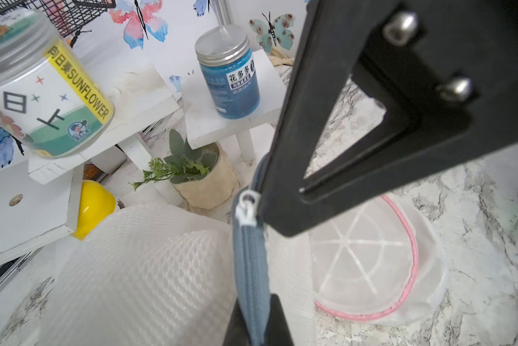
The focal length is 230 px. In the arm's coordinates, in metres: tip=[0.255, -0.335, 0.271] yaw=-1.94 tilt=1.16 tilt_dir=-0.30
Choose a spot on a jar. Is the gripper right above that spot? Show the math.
Jar: at (10, 65)
Spot straight below the gripper: (254, 305)
Offset right in the image ≈ -0.163 m
Offset up in the image ≈ 0.138 m
Image right, in the arm's axes = (cos(yaw), sin(yaw)) = (cos(-1.94), sin(-1.94)) = (-0.361, -0.933)
Image up, in the arm's axes = (-sin(yaw), cos(yaw)) = (0.933, -0.361)
Move = offset right × image right + offset up × image up = -0.163 × (-0.361, -0.933) + 0.138 × (0.933, -0.361) = (0.188, 0.102) m
New position = tip + move = (0.255, -0.335) + (0.188, 0.102) = (0.443, -0.233) m
Distance to move = √(0.188² + 0.102²) = 0.214 m
Lined up (within 0.02 m)? 0.214 ≥ 0.02, so no
